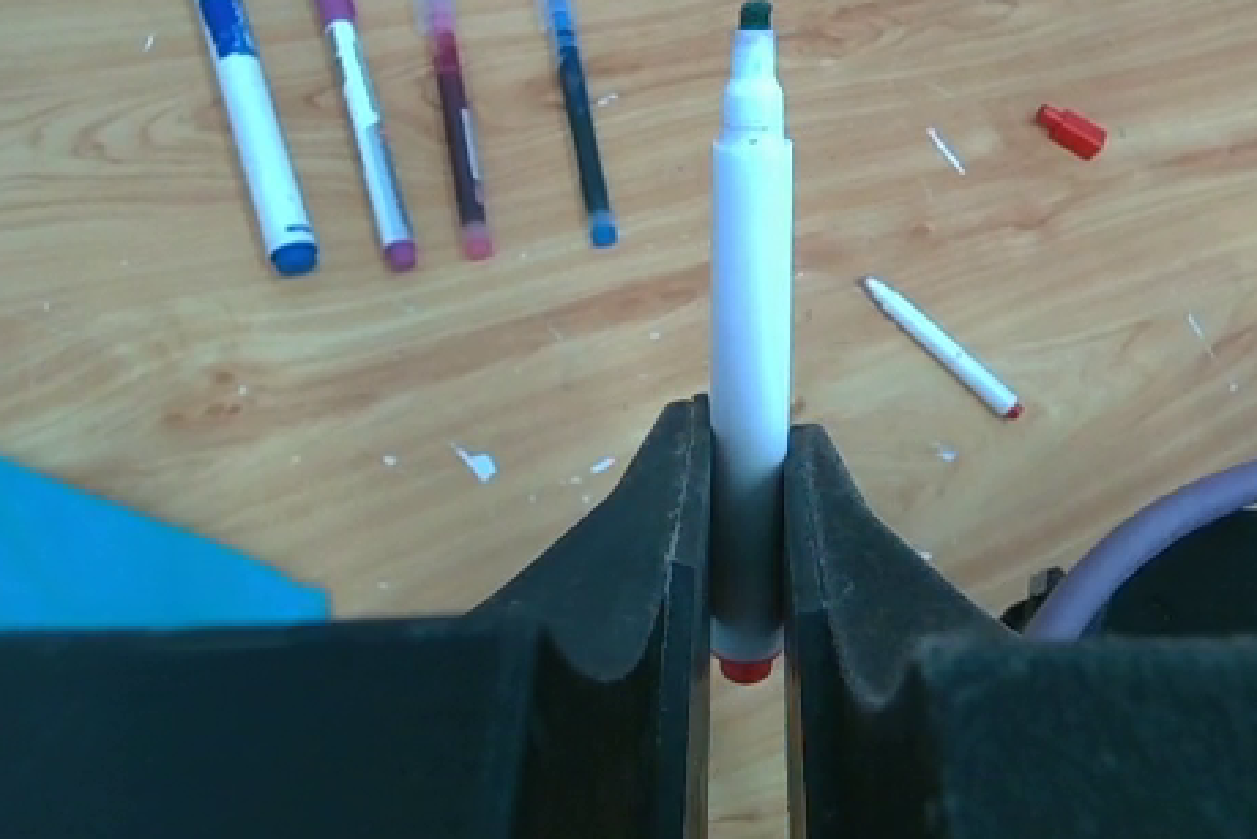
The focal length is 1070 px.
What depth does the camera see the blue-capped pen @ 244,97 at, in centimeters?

Roughly 36.3 centimeters

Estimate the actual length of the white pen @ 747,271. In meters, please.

Roughly 0.080 meters

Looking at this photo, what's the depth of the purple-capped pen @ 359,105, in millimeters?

Roughly 382 millimeters

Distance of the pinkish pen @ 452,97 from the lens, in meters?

Roughly 0.398 meters

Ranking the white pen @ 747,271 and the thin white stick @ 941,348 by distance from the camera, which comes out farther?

The thin white stick

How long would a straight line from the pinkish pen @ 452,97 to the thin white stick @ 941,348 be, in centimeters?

Roughly 21.4 centimeters

